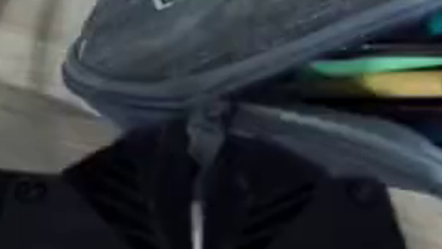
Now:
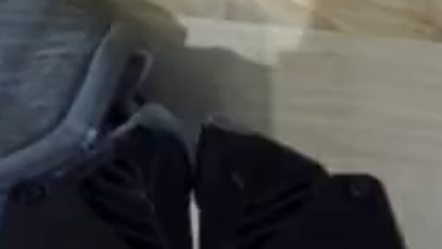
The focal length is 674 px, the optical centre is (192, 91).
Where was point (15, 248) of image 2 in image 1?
on the gripper
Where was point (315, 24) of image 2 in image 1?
out of view
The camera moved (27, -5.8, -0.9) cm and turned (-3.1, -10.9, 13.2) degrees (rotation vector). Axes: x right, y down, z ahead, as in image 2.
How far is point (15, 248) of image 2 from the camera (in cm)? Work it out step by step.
Same point in image 1: it moves with the camera, so can't triangulate
Depth by eye ≈ 15.2 cm
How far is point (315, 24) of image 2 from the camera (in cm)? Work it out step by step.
Same point in image 1: out of view, so can't triangulate
Depth by eye ≈ 23.6 cm
